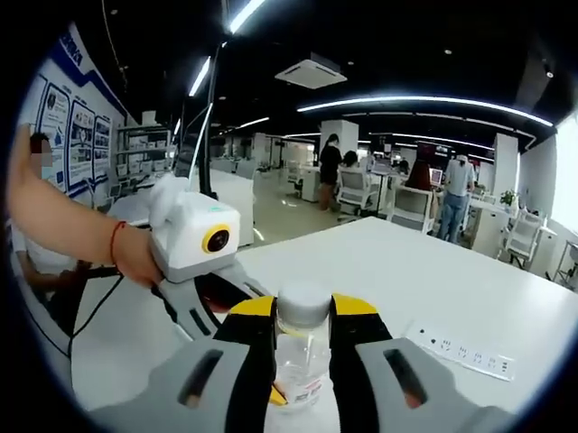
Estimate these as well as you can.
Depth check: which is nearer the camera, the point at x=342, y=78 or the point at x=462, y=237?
the point at x=462, y=237
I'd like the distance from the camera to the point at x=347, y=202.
9.3 feet
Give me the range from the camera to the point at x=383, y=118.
16.1 feet
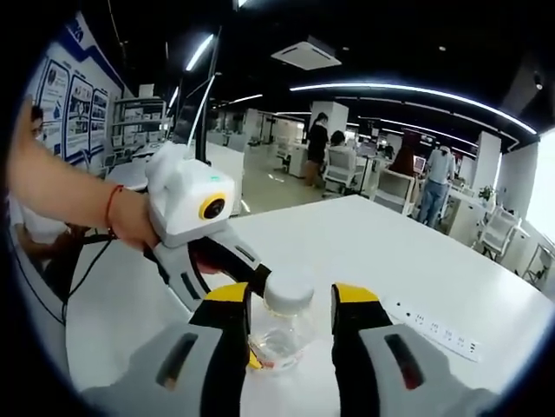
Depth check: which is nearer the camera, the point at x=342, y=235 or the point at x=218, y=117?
the point at x=342, y=235
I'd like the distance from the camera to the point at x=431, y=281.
1.1 feet
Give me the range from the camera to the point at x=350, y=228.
1.9 feet
